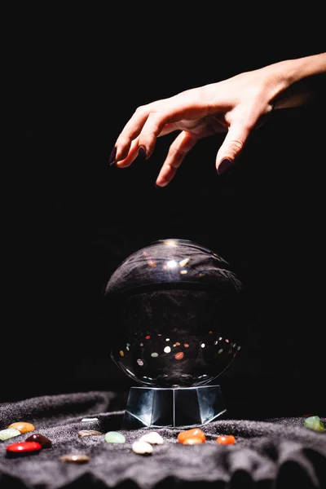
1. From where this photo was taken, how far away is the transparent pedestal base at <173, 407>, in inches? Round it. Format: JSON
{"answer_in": 26}
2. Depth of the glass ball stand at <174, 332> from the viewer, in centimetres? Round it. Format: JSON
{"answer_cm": 64}
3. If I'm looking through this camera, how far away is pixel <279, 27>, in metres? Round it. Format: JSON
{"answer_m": 0.89}
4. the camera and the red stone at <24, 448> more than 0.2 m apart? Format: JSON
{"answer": true}
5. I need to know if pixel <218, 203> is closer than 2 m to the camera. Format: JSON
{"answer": true}
